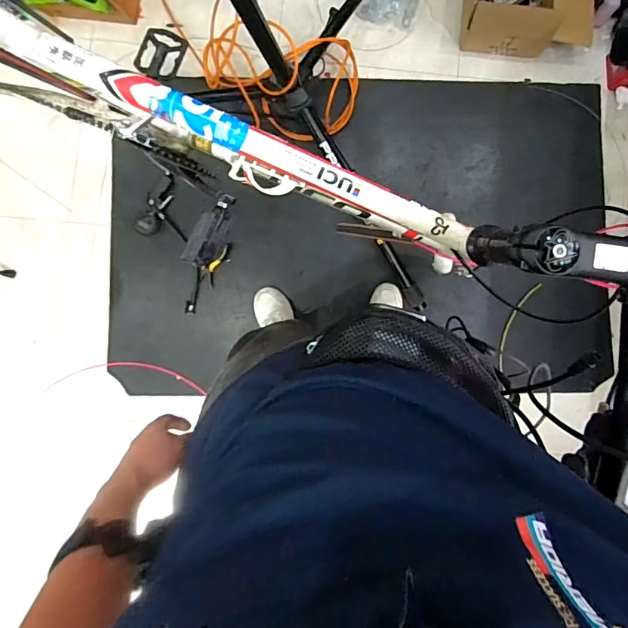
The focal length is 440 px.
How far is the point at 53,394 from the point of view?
74.67 inches

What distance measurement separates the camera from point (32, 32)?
0.42 m

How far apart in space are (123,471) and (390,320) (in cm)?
37.1

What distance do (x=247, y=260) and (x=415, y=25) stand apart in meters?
0.96

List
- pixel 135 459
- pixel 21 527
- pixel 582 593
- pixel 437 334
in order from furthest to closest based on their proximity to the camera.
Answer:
pixel 21 527 > pixel 135 459 > pixel 437 334 > pixel 582 593

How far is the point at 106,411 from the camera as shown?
1.94 metres

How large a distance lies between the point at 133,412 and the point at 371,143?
139.5 centimetres

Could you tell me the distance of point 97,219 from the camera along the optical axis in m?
1.80

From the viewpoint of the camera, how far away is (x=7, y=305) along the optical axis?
68.67 inches

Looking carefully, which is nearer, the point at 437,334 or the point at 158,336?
the point at 437,334

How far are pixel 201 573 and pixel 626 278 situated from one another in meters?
0.31

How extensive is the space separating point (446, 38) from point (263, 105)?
65.3cm

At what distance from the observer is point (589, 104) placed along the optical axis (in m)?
1.19

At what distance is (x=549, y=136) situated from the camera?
130.9 cm

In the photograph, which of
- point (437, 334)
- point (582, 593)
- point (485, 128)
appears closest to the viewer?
point (582, 593)

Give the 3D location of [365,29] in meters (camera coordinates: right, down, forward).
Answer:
(0.171, -0.940, 1.301)

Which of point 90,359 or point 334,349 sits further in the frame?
point 90,359

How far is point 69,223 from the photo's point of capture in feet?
5.76

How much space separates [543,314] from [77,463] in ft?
5.90

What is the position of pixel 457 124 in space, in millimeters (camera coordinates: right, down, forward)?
(499, -657, 1366)

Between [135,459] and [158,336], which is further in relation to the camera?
[158,336]

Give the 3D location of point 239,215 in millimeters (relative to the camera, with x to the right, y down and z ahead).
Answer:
(-223, -331, 1436)

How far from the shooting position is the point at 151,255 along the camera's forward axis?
4.890 feet
